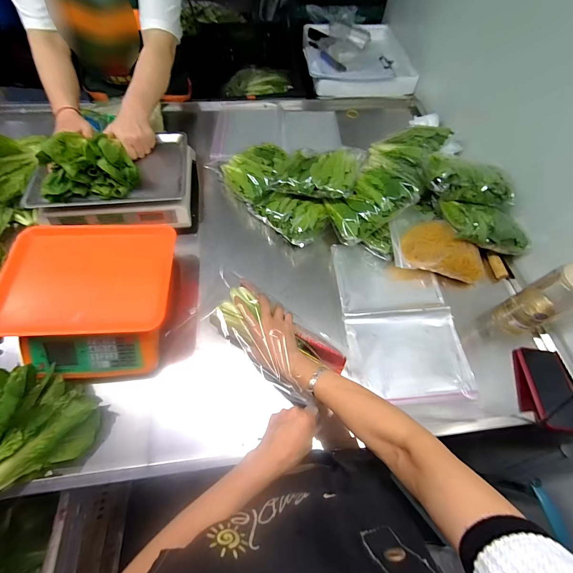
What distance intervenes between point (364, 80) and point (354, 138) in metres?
0.196

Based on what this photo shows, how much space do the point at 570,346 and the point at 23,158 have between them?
1.401 meters

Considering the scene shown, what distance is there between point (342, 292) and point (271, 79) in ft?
3.457

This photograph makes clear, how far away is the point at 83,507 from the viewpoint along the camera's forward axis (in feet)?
2.057

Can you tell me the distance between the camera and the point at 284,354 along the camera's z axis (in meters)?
0.484

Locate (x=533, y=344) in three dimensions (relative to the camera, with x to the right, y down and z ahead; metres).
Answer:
(0.577, 0.135, 0.681)

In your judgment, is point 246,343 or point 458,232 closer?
point 246,343

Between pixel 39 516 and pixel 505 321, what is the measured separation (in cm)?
129.9

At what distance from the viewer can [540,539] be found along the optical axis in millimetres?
216

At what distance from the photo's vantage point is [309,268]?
77.7cm

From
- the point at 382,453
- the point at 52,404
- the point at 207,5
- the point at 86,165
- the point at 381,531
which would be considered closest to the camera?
the point at 381,531

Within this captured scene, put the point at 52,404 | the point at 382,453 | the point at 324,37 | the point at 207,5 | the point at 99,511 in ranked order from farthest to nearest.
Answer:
the point at 207,5 → the point at 324,37 → the point at 99,511 → the point at 52,404 → the point at 382,453

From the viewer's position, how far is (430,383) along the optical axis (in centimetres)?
60.6

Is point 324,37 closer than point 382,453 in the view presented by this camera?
No

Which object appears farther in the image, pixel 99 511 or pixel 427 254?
pixel 99 511

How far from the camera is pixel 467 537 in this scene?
0.761 feet

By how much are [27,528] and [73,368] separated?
609 mm

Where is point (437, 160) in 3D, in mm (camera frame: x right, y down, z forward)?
(384, -319, 742)

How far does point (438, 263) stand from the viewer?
67.5 centimetres

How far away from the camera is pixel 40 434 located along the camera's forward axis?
1.555 feet

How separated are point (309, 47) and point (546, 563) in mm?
1404

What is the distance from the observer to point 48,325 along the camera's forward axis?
50.0 cm

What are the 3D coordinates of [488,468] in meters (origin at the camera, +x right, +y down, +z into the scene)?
(0.532, 0.480, 0.768)
